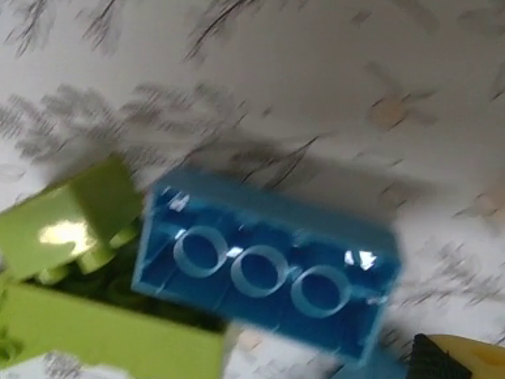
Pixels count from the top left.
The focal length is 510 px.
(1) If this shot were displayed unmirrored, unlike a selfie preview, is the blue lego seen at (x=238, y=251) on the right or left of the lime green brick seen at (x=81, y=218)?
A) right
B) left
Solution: A
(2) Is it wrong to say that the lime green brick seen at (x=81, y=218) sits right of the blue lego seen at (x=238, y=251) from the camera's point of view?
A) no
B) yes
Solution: B
